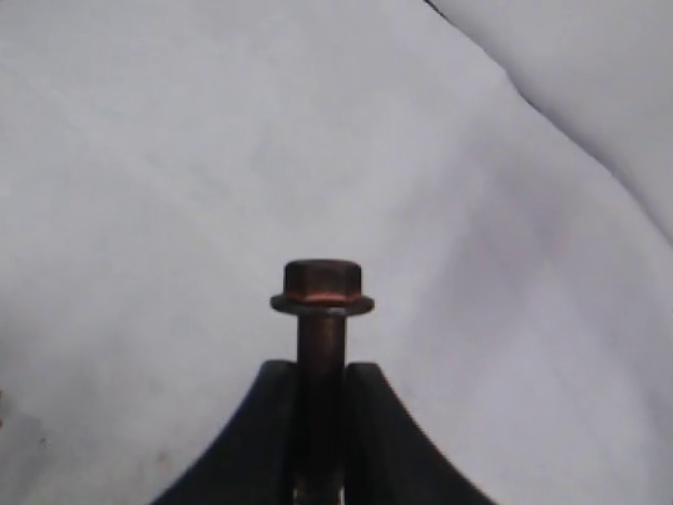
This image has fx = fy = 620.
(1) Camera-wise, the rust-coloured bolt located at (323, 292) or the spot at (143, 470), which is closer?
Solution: The rust-coloured bolt located at (323, 292)
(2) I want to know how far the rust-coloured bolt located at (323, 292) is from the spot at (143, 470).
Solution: 23.9 cm
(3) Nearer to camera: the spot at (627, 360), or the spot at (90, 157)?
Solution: The spot at (90, 157)
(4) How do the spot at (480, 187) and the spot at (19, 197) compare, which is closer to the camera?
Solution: The spot at (19, 197)
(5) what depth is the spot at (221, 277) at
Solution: 37.4 cm
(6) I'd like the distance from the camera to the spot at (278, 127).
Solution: 45.0 cm
